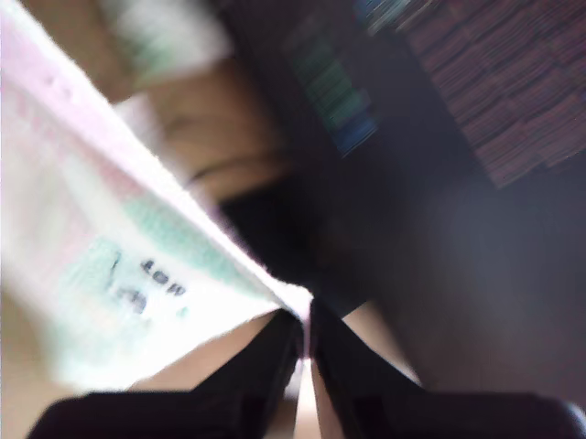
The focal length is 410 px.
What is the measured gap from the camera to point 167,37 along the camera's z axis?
1.493 ft

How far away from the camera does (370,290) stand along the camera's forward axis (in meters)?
0.516

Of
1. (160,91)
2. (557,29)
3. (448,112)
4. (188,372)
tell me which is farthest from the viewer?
(160,91)

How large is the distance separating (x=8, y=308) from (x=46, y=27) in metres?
0.280

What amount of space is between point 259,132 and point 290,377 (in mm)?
446

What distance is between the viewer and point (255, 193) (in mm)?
478

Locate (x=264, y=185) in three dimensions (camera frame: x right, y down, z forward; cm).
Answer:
(-4.1, -4.3, 49.0)

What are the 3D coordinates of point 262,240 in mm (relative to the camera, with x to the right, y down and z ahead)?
(-41, 20, 461)

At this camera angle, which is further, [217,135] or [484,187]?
[217,135]

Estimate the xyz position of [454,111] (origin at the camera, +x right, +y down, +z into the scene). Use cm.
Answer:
(11.5, -8.2, 30.9)

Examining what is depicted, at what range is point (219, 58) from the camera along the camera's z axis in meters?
0.511

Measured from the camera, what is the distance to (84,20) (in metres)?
0.443

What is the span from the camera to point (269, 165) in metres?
0.508

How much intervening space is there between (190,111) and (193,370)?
0.281 m

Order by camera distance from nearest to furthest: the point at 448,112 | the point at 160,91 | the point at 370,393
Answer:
the point at 370,393
the point at 448,112
the point at 160,91

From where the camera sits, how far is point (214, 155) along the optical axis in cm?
47.2

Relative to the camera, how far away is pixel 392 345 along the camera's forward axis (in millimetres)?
517

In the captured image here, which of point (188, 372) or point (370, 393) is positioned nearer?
point (370, 393)

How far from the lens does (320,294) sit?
477 millimetres

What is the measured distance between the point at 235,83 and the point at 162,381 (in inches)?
13.95

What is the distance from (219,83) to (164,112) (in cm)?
8.8

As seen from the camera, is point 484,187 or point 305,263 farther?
point 305,263

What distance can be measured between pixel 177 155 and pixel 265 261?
0.150 m
